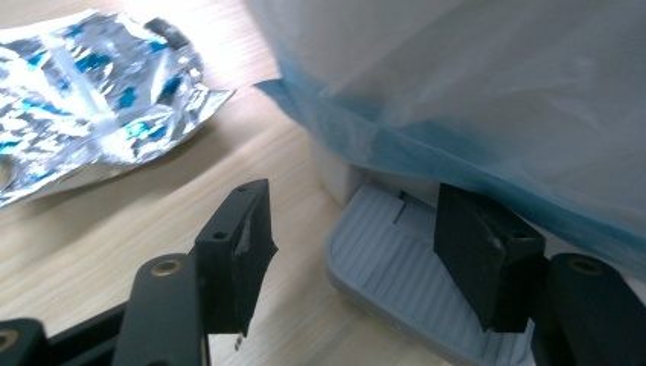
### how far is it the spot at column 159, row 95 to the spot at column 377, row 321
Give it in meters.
0.157

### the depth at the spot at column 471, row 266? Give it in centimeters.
8.0

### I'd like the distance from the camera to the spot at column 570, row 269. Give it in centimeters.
6.4

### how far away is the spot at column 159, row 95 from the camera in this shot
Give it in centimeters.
17.8

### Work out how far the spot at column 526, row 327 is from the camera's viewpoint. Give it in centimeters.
7.4

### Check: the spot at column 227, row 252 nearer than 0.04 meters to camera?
no

